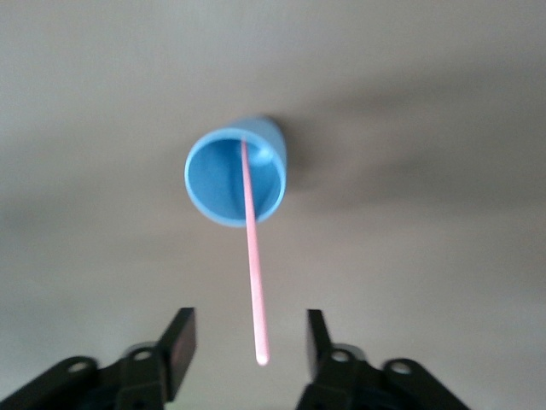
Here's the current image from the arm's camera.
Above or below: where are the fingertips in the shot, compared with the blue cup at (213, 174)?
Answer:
below
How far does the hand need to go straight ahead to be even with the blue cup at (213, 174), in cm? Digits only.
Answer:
14.0
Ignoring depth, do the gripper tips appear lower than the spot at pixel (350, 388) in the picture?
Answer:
no
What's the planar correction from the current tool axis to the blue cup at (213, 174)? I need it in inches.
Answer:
left: 1.7 / up: 2.8
